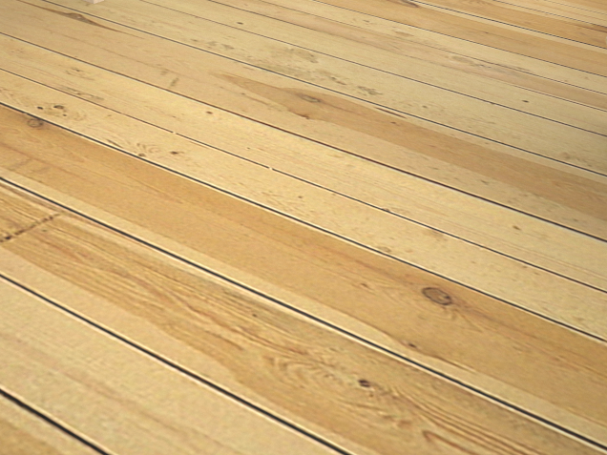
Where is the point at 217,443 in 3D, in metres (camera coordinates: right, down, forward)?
(-0.06, 0.14, 0.57)

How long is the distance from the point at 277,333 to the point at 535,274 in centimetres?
27

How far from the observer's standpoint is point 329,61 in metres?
1.24

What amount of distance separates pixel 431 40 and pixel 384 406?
2.91 ft

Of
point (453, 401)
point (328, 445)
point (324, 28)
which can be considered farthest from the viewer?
point (324, 28)

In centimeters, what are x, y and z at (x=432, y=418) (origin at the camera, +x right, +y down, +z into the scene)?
(9, 13, 62)

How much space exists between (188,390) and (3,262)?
0.71ft

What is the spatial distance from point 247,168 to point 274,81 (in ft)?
0.88

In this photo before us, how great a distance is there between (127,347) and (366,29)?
0.90 metres

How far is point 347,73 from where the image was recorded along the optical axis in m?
1.20

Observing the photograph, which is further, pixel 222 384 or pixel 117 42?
pixel 117 42

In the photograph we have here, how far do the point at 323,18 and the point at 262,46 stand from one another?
0.66 ft

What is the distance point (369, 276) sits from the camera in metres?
0.77

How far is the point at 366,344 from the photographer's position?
2.24 feet

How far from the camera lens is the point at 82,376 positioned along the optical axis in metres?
0.61

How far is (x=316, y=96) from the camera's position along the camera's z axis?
111 centimetres

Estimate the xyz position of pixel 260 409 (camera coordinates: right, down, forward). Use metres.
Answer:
(-0.03, 0.13, 0.61)

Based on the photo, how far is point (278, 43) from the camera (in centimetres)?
128

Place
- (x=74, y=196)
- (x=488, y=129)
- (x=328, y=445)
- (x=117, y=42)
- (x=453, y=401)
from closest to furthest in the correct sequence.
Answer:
(x=328, y=445)
(x=453, y=401)
(x=74, y=196)
(x=488, y=129)
(x=117, y=42)

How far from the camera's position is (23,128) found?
3.04 ft

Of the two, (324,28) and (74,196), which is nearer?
(74,196)

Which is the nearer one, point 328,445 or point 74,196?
point 328,445

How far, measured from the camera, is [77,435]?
1.84 feet
